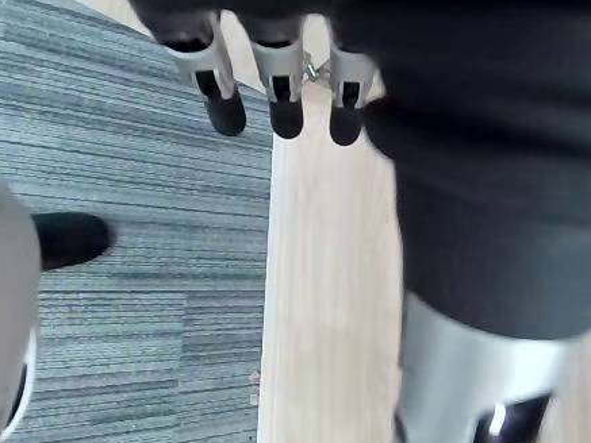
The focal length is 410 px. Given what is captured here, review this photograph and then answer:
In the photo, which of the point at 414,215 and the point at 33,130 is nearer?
the point at 414,215

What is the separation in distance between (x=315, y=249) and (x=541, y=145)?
1.777 ft

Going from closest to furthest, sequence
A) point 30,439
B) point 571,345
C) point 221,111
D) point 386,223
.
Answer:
point 571,345 → point 221,111 → point 30,439 → point 386,223

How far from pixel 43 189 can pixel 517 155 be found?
1.908 feet

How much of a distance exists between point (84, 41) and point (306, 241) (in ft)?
1.318

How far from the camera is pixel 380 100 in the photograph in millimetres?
82

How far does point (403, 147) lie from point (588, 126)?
3.0 centimetres

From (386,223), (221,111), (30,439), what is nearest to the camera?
(221,111)

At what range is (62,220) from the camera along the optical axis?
527mm

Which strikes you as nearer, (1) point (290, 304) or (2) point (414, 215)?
(2) point (414, 215)

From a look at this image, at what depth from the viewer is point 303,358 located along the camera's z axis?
22.84 inches

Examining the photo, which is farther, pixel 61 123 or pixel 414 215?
pixel 61 123

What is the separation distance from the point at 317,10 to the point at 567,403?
287mm

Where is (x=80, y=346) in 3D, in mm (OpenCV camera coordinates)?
(-262, 152, 533)

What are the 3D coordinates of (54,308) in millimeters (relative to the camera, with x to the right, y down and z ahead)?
(-289, 104, 526)

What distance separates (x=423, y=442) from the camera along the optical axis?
0.105 m

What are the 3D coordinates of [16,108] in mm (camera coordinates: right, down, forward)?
(-340, -140, 527)

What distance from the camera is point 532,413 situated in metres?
0.090

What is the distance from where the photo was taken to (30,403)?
1.668 ft

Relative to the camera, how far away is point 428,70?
0.206ft

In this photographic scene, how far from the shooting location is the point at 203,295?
597mm

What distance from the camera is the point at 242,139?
25.06 inches
